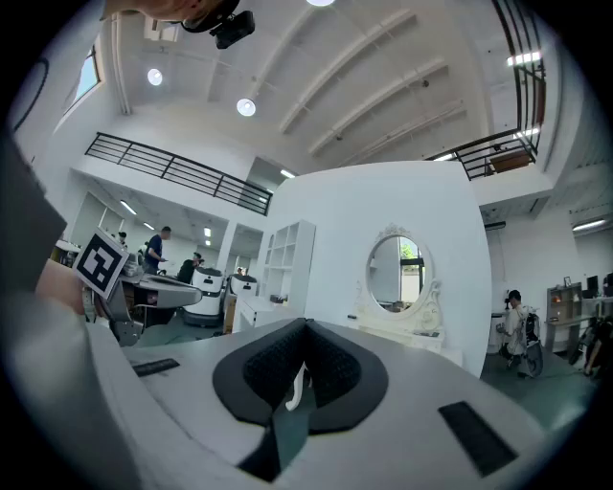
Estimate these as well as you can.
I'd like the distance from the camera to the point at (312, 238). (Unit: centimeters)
Somewhere near 189.8 centimeters.

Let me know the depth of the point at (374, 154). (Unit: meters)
Looks like 4.841 meters.

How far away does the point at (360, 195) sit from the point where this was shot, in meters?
Roughly 1.443 meters from the viewpoint.

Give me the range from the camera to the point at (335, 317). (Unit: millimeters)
Close to 1259 millimeters.

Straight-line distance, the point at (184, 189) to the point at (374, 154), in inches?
Approximately 250.5 inches.

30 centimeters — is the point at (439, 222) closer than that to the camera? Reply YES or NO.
NO

